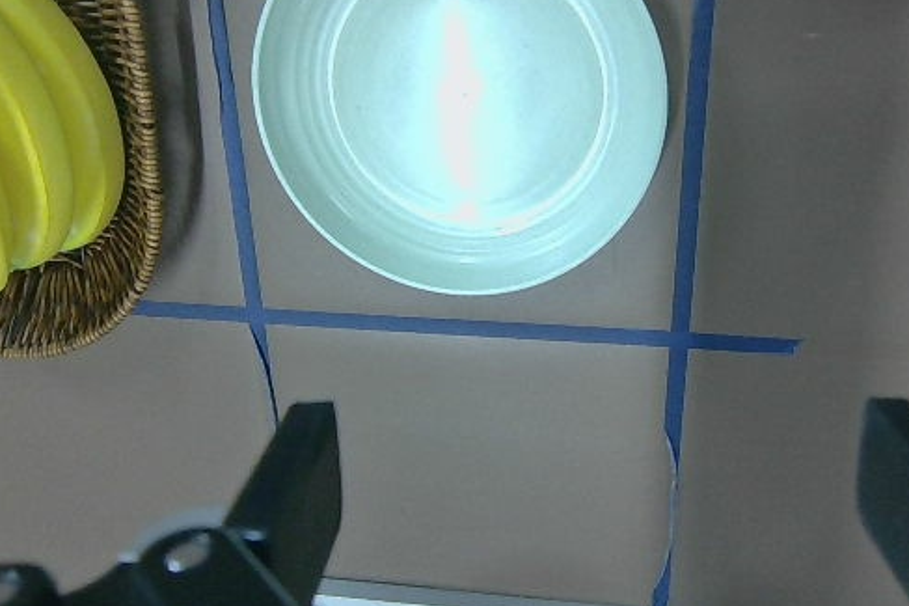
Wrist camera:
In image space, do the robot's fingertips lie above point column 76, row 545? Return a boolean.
True.
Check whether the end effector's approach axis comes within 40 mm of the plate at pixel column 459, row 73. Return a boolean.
false
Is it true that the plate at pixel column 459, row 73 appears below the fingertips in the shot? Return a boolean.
False.
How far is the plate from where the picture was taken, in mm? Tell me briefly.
Maybe 421 mm.
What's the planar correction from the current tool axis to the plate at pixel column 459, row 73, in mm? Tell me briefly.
The gripper should go 54 mm left and 49 mm up.
